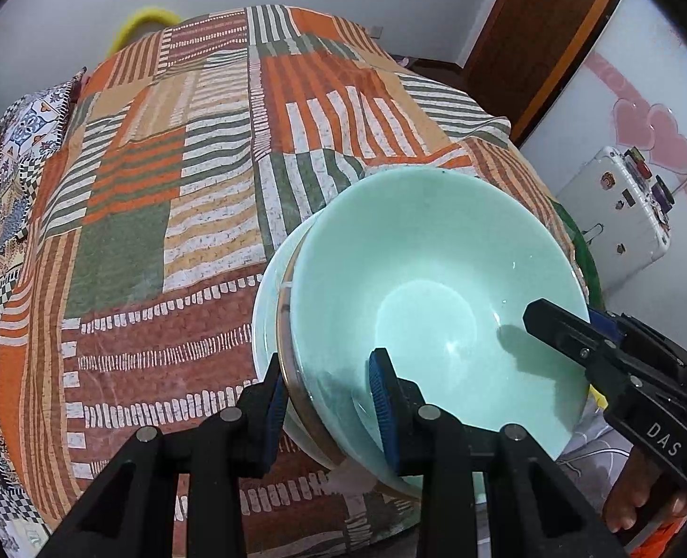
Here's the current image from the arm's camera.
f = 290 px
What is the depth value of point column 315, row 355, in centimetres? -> Approx. 9.4 cm.
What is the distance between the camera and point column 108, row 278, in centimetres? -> Approx. 18.3 cm.
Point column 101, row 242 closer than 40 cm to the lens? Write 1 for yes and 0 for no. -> 1
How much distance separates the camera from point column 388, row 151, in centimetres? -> Approx. 27.8 cm.
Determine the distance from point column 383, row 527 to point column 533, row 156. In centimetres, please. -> Approx. 153.2 cm.
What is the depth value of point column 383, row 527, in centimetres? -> Approx. 13.4 cm.
